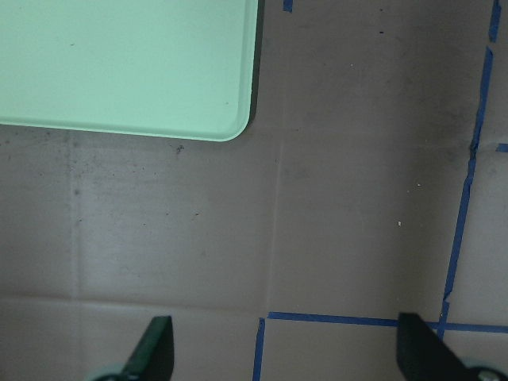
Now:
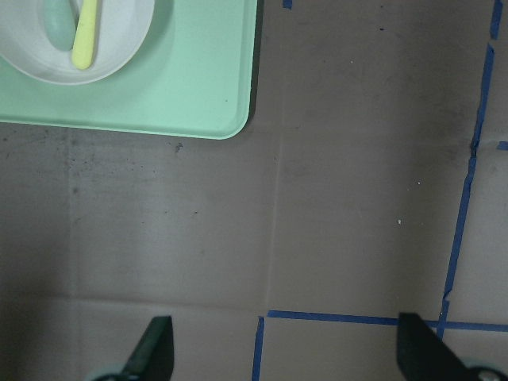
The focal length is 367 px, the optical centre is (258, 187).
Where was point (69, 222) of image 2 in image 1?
[70, 224]
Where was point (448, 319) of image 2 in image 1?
[448, 320]
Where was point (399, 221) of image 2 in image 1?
[399, 223]
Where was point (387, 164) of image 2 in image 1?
[387, 166]
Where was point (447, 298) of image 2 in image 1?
[447, 300]
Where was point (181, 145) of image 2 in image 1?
[182, 147]
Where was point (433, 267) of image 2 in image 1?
[433, 269]
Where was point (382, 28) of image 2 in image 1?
[381, 32]
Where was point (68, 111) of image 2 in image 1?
[70, 113]
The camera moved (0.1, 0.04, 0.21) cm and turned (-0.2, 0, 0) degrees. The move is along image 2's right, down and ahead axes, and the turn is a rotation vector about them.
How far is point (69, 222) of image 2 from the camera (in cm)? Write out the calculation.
Same point in image 1: (70, 224)
Lens distortion: small
Without the rotation = (70, 224) rotated by (0.2, 0, 0) degrees = (70, 223)
Parallax in x = 70 - 69 = 1 px, too small to triangulate
Estimated depth ≈ 45.6 cm
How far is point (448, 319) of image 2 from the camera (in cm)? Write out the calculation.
Same point in image 1: (448, 320)
Lens distortion: small
Without the rotation = (448, 320) rotated by (0.2, 0, 0) degrees = (448, 319)
Parallax in x = 448 - 448 = 0 px, too small to triangulate
Estimated depth ≈ 48.1 cm
